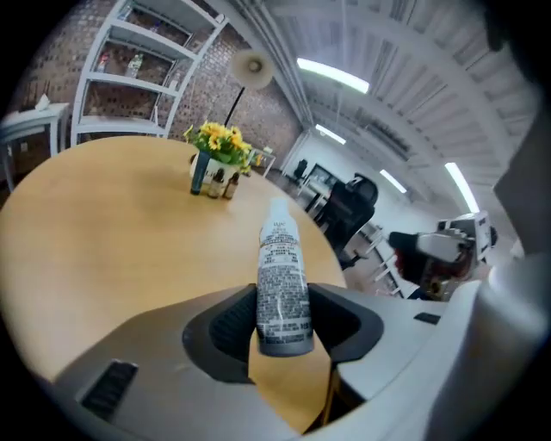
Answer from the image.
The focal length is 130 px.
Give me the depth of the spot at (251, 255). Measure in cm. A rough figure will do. 26 cm.
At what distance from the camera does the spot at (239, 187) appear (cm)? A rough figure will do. 49 cm.
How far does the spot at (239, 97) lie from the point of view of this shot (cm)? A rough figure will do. 43 cm.
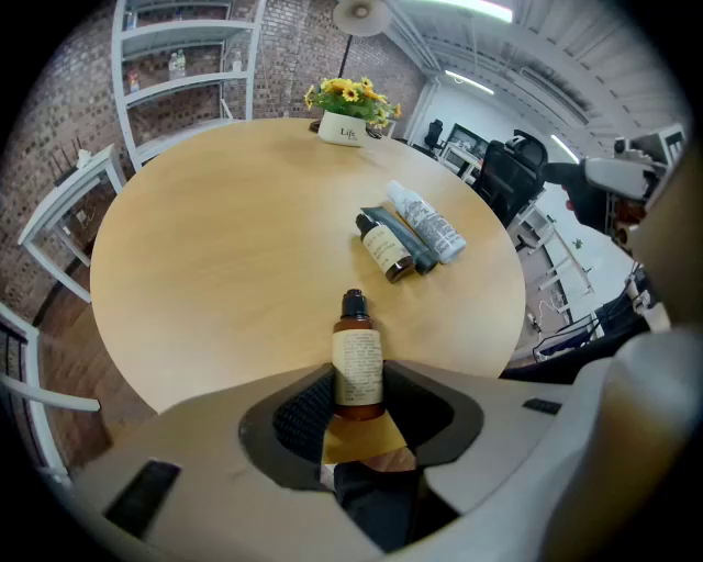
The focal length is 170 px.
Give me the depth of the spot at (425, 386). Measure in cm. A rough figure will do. 7 cm.
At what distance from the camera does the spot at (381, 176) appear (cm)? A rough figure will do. 31 cm.
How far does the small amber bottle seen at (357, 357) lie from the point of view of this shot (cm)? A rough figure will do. 10 cm.
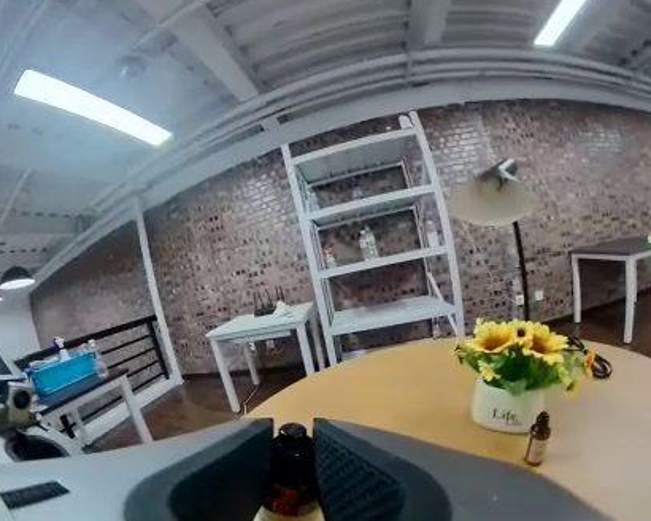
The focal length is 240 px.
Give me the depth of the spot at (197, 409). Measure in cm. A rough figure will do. 186 cm.
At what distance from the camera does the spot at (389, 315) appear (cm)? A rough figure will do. 182 cm.
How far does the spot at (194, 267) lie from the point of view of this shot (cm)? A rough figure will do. 265 cm.
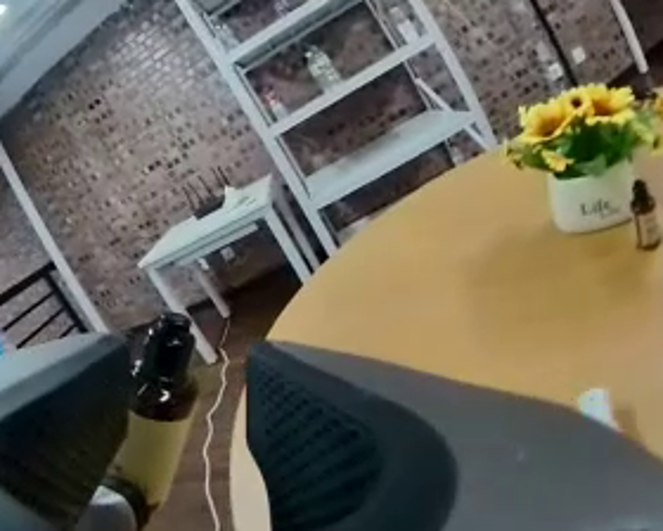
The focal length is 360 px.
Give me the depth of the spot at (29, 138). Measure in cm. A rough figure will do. 216 cm.
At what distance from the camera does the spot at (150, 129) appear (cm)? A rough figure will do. 224 cm.
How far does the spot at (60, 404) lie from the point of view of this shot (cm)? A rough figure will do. 7 cm.
